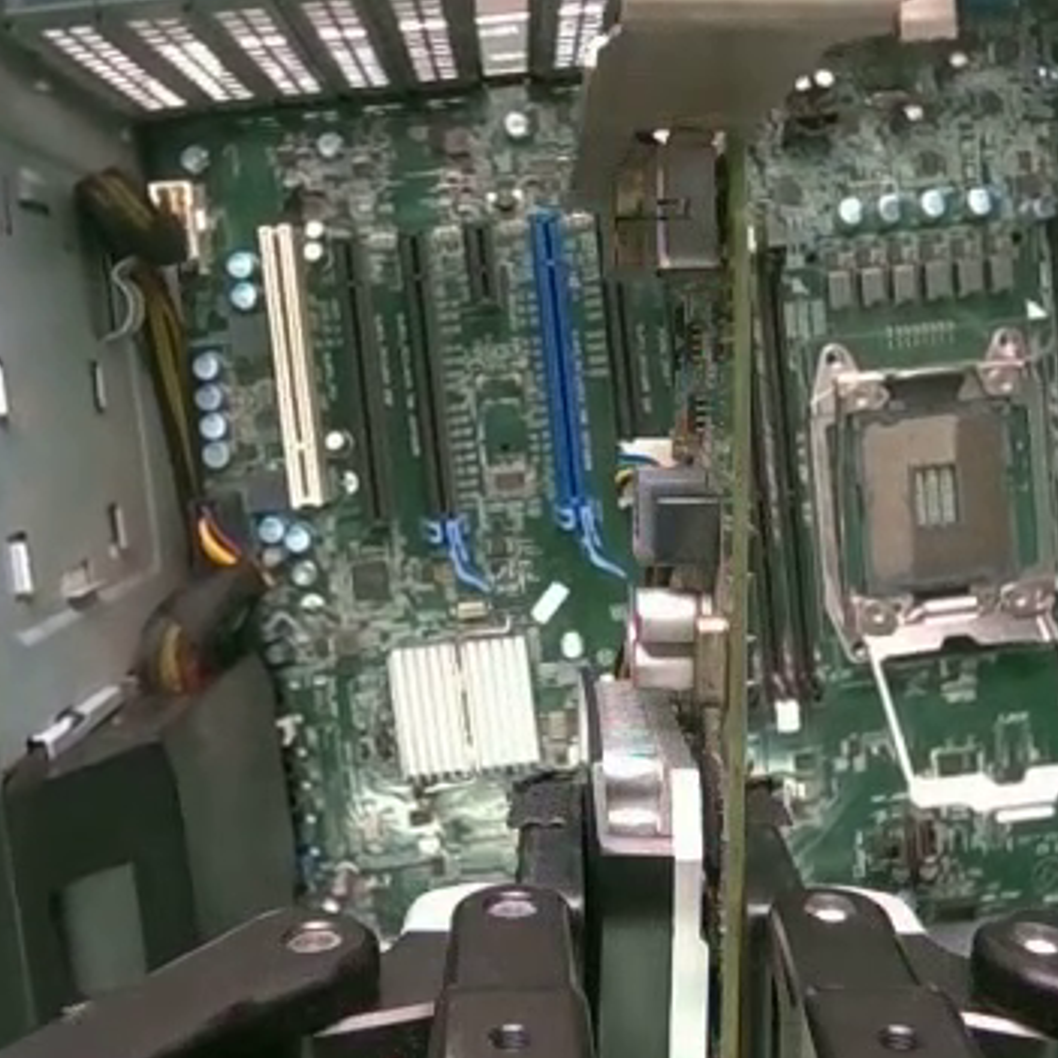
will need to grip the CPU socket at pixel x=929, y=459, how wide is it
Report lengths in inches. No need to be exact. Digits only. 3
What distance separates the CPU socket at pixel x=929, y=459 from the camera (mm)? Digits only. 379
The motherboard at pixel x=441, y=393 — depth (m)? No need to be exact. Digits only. 0.37
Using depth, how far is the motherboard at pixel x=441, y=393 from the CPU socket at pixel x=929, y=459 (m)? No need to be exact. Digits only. 0.16
